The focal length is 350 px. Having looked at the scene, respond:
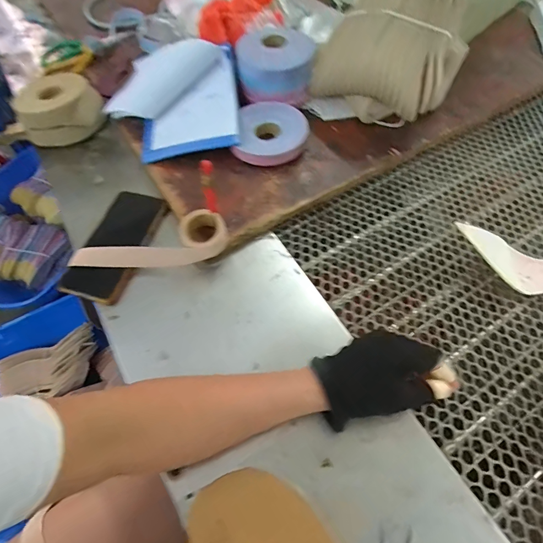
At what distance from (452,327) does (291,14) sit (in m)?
0.608

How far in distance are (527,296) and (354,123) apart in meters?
0.349

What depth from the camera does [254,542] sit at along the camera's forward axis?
30.1 cm

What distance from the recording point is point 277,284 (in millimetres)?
423

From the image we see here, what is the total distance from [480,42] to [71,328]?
1.197 metres

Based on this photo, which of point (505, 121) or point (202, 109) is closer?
point (202, 109)

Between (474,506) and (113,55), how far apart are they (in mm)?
846

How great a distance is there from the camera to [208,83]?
1.782 feet

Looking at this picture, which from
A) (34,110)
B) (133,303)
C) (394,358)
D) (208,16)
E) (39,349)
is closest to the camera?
(394,358)

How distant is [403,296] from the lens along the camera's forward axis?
44.5cm

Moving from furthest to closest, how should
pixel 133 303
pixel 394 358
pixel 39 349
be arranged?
pixel 39 349
pixel 133 303
pixel 394 358

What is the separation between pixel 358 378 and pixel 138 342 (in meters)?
0.242

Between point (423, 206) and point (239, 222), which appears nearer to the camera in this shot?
point (239, 222)

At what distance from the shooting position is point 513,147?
0.588 m

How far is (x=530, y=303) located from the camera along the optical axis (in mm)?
444

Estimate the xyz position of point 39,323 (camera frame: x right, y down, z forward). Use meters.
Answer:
(-0.656, 0.147, 0.986)

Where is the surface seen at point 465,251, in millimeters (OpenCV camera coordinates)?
(264, -27, 475)

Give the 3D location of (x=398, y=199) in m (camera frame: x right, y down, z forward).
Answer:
(0.193, -0.110, 0.531)

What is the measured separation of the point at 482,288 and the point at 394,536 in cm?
30.5

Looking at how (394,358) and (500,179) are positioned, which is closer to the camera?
(394,358)

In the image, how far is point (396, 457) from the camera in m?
0.331

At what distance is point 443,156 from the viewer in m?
0.571

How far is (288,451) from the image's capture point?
33.5cm
